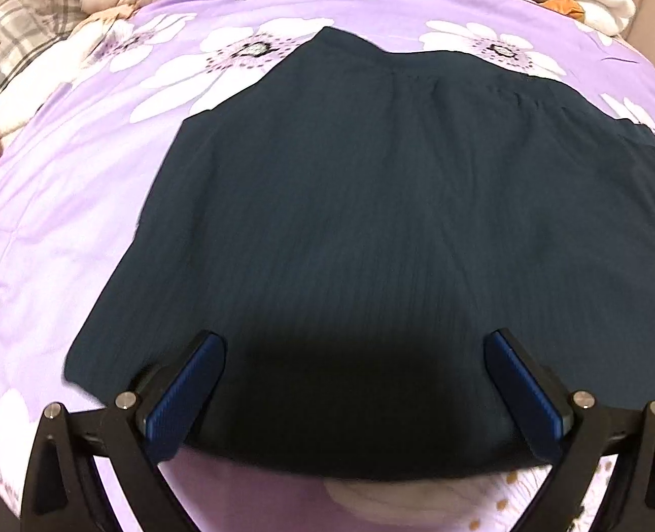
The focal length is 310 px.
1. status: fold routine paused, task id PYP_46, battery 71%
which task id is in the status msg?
task id PYP_46
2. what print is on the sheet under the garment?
It has large white flowers on a light purple background.
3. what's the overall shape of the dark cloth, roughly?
It's roughly a trapezoid, narrower at the top and flaring out lower down.
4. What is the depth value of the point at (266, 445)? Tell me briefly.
About 96mm.
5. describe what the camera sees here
A dark navy garment is laid out on a purple floral bedsheet, with two black gripper fingers with blue pads at the bottom of the view.
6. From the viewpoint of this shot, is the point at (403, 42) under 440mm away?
Yes
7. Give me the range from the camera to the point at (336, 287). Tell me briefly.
122mm or so.
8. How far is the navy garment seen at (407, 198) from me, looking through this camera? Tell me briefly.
Depth: 141mm.
